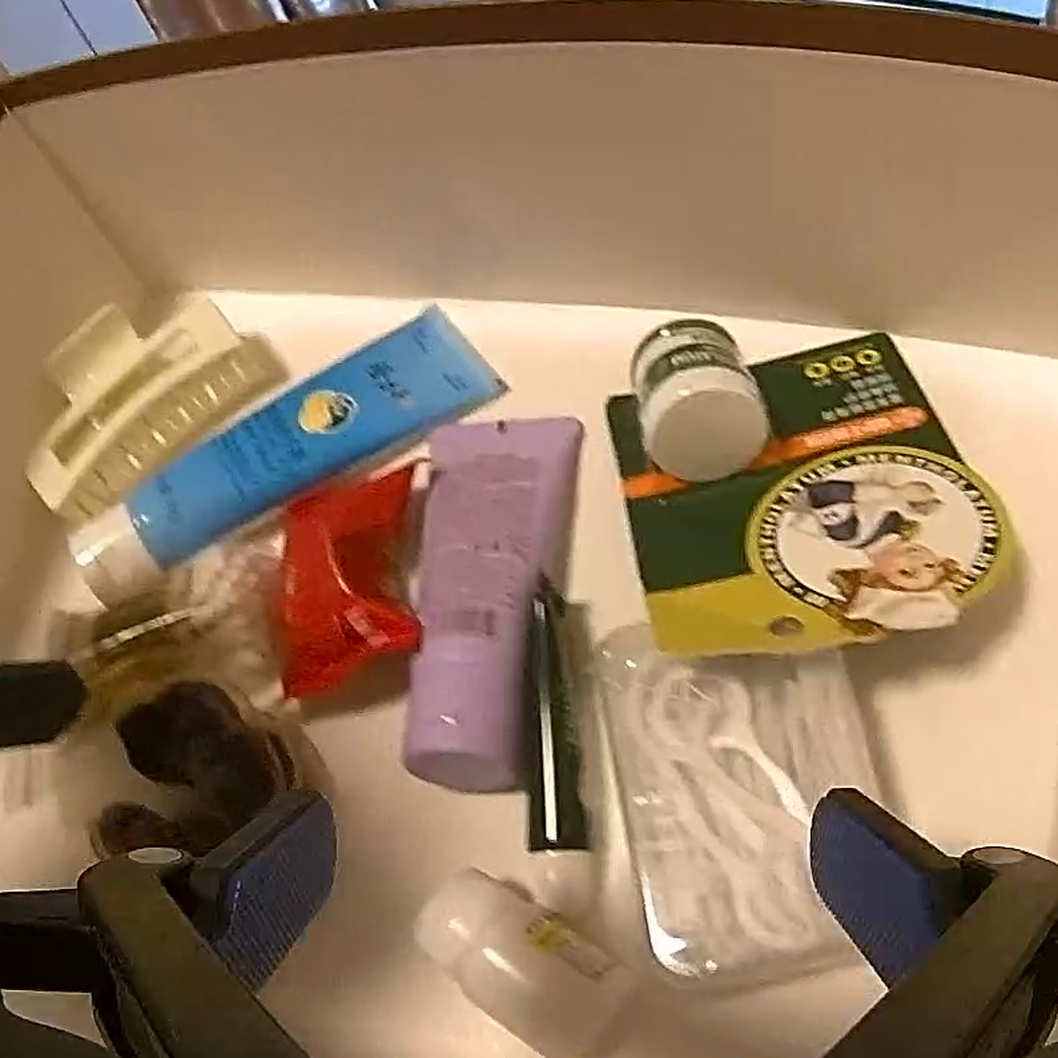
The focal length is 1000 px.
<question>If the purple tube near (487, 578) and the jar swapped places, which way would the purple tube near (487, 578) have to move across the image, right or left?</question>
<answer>Right.</answer>
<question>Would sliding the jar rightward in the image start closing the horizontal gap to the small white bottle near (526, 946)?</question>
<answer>No.</answer>
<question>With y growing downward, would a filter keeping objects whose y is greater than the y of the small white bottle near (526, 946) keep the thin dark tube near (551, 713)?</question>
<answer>No.</answer>
